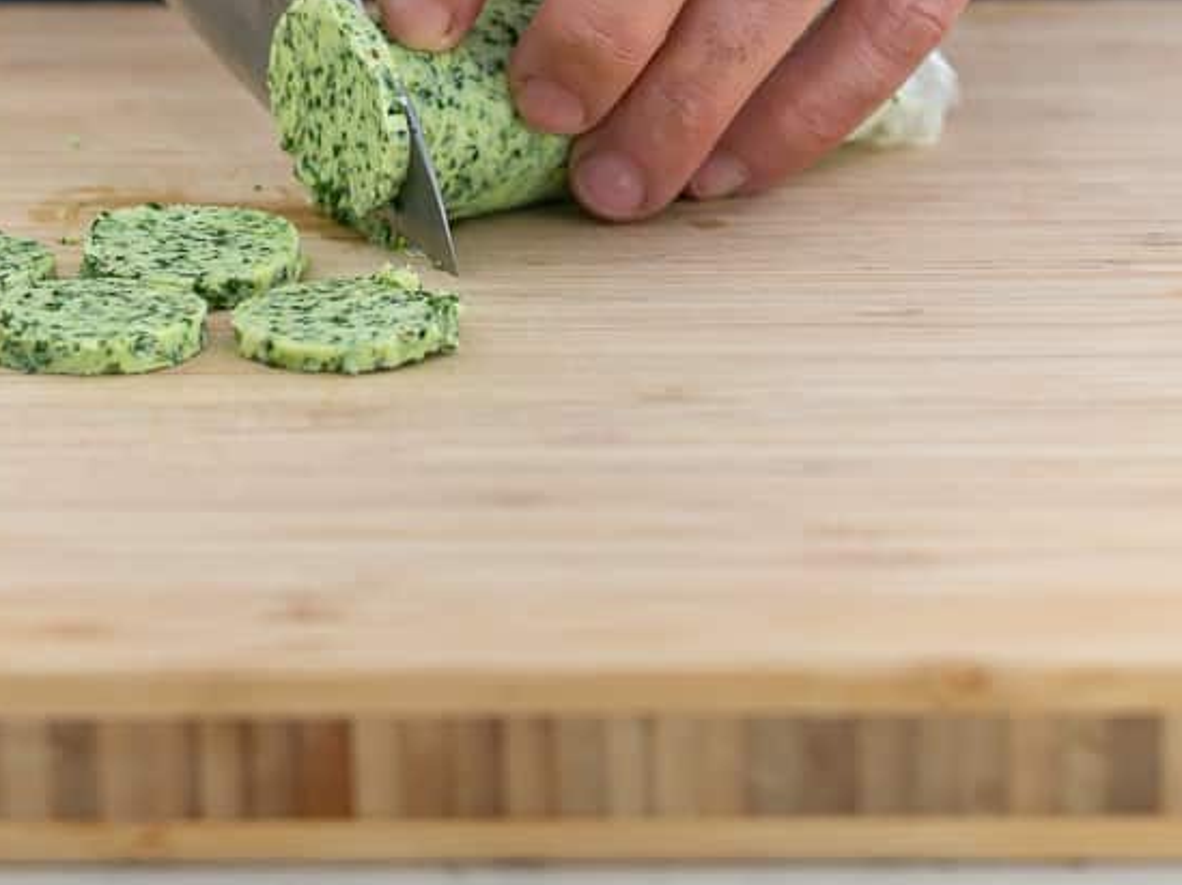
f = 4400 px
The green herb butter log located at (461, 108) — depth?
0.762 m
